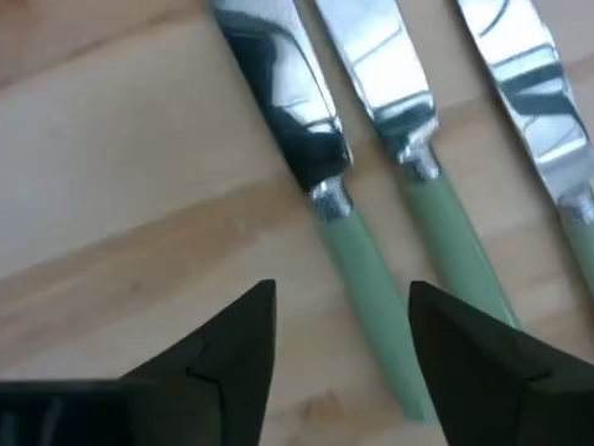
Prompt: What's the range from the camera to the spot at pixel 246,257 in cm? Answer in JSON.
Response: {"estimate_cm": 12.6}

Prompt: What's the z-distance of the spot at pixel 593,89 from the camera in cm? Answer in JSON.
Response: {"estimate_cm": 11.3}

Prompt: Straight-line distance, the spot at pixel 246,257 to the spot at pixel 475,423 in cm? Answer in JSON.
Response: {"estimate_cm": 7.8}

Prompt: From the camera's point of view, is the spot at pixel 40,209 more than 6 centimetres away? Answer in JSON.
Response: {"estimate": true}

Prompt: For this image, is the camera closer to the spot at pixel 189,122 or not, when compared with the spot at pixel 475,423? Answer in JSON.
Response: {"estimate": false}

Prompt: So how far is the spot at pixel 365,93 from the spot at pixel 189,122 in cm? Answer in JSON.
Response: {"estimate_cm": 4.7}

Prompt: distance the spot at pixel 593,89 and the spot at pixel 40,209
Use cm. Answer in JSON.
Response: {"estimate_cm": 16.2}

